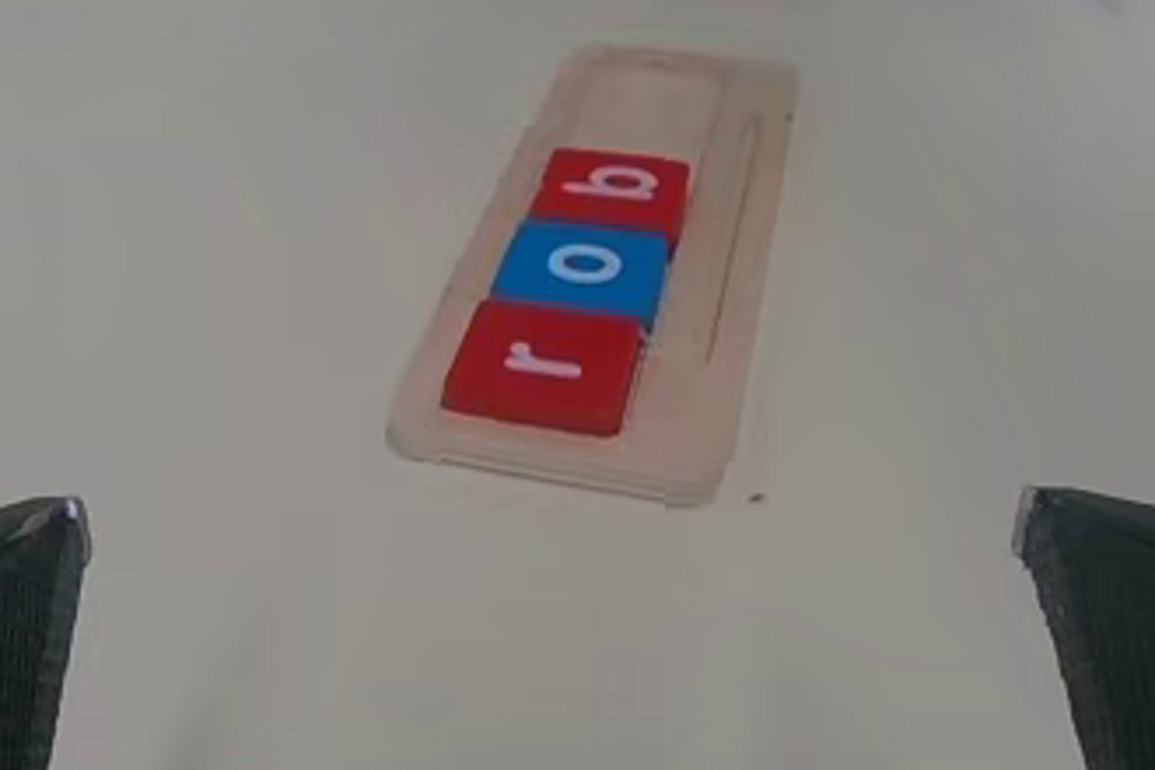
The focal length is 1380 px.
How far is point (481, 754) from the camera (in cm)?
19.6
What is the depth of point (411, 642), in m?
0.213
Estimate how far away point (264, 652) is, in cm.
21.1
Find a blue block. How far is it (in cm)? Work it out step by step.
Location: (593, 267)
Edge pixels: (510, 251), (664, 285)
Apparent size = sqrt((664 - 510)**2 + (285 - 251)**2) = 158 px
True size ~ 3.3 cm
Distance = focal length * true size / apparent size = 1380 * 3.3 / 158 = 28.8 cm
